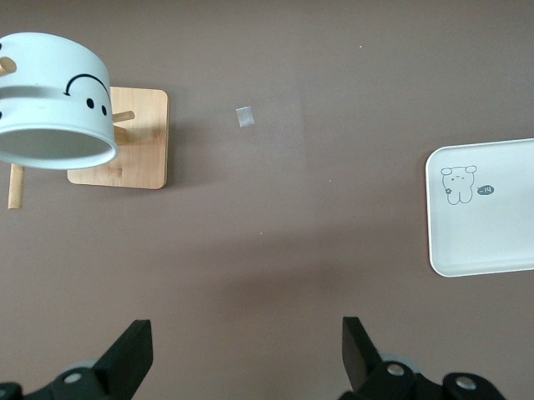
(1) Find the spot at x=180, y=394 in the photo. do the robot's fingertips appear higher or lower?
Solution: higher
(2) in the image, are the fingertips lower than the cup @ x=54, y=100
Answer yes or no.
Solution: yes
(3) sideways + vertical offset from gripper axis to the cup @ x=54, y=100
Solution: 15.4 centimetres left, 13.4 centimetres up
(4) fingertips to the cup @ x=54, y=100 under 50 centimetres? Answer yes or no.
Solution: yes
